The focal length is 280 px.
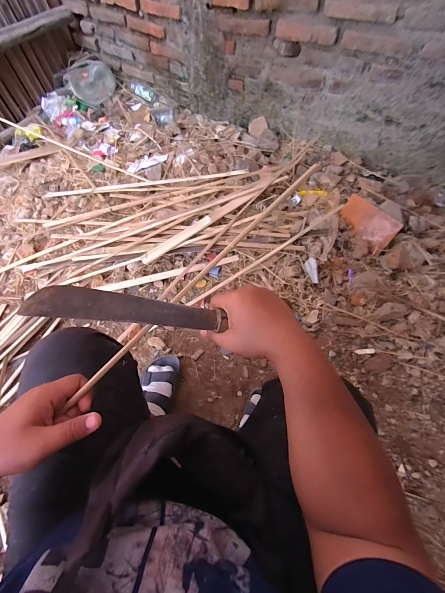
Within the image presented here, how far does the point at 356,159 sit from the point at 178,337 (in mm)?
1049

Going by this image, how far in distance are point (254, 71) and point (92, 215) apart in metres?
0.872

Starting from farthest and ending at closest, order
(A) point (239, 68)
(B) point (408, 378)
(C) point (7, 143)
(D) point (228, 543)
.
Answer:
(C) point (7, 143)
(A) point (239, 68)
(B) point (408, 378)
(D) point (228, 543)

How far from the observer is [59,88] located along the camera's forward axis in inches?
55.29

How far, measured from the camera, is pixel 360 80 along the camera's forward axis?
1.017 m

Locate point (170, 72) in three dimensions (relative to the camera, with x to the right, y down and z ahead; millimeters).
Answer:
(-237, -1025, 1288)

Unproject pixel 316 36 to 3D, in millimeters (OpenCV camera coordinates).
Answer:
(330, -908, 986)

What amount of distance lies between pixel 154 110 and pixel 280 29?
648mm

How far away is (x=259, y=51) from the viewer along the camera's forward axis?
108.8 centimetres

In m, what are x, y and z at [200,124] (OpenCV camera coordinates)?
(-0.105, -0.810, 1.329)

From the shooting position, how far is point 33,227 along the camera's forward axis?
43.24 inches

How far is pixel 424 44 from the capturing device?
87.5 centimetres

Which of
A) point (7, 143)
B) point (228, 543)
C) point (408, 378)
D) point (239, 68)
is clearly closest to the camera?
point (228, 543)

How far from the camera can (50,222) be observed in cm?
108.9

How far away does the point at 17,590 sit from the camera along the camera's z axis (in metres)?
0.211

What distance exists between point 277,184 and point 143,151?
25.14 inches

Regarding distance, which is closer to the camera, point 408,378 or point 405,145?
point 408,378

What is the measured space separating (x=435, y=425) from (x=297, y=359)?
71.5 cm

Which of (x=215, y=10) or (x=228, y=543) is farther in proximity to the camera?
(x=215, y=10)

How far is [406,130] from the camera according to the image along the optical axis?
3.495 feet

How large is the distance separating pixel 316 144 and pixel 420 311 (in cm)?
81.6

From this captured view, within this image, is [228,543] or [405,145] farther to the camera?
[405,145]

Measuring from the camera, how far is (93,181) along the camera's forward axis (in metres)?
1.184
